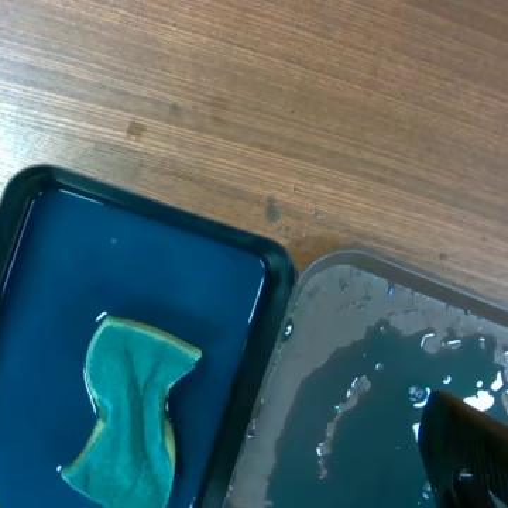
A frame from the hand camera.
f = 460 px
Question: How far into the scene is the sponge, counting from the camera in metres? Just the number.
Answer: 0.289

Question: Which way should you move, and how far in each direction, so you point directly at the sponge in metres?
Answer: 0.045 left, 0.178 down

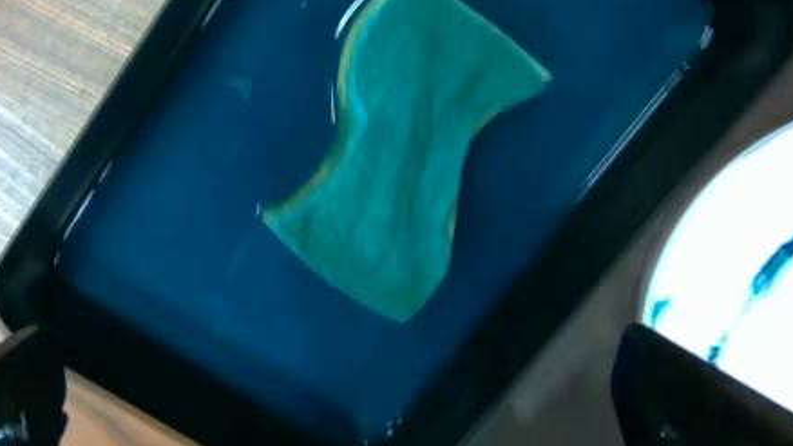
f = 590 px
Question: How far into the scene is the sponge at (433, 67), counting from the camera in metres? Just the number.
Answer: 0.208

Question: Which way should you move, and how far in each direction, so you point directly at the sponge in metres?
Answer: 0.033 right, 0.007 up

